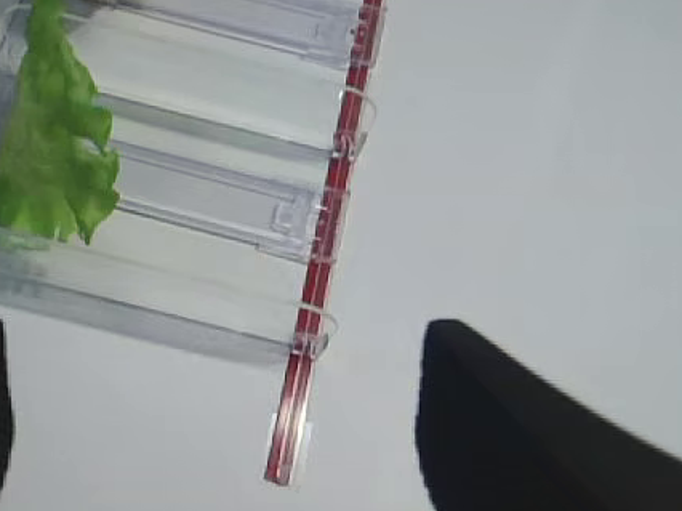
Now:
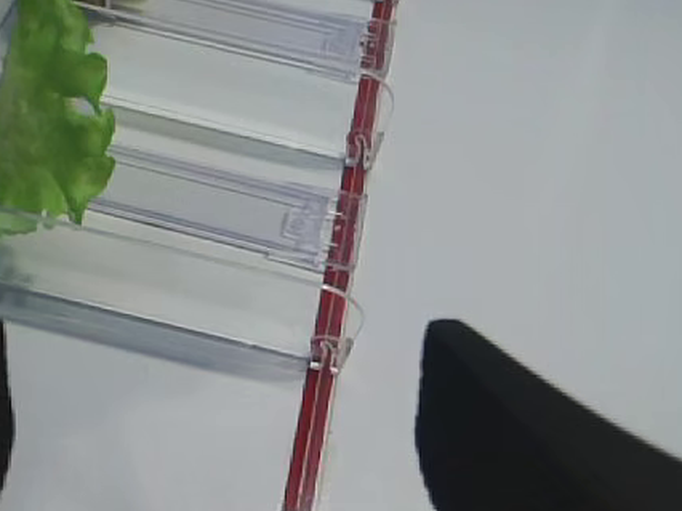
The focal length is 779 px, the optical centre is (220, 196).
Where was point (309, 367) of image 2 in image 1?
[291, 353]
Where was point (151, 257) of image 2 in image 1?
[152, 251]
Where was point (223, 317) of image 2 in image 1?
[216, 308]
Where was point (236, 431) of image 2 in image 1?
[226, 411]
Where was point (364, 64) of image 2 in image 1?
[354, 53]
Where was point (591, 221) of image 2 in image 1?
[553, 212]
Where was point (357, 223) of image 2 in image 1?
[340, 218]
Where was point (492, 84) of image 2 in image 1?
[474, 71]
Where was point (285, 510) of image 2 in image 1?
[267, 476]
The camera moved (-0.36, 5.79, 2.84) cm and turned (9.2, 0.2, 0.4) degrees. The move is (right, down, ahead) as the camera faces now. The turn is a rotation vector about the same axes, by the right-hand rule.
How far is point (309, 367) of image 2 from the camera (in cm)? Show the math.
Same point in image 1: (291, 353)
Lens distortion: small
With the camera's turn undone = (291, 353) rotated by (-9.2, -0.2, -0.4) degrees = (293, 488)
Disparity in y = 488 - 367 = 121 px
Pixels from centre = 488 - 196 = 292 px
Depth = (focal length · move down - pixels from centre · move ahead) / disparity = (779 · 5.79 - 292 · 2.84) / 121 = (4510.41 - 829.28) / 121 = 3681.13 / 121 = 30.4 cm
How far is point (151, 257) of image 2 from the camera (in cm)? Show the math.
Same point in image 1: (152, 251)
Lens distortion: small
With the camera's turn undone = (152, 251) rotated by (-9.2, -0.2, -0.4) degrees = (148, 380)
Disparity in y = 380 - 257 = 123 px
Pixels from centre = 380 - 196 = 184 px
Depth = (focal length · move down - pixels from centre · move ahead) / disparity = (779 · 5.79 - 184 · 2.84) / 123 = (4510.41 - 522.56) / 123 = 3987.85 / 123 = 32.4 cm
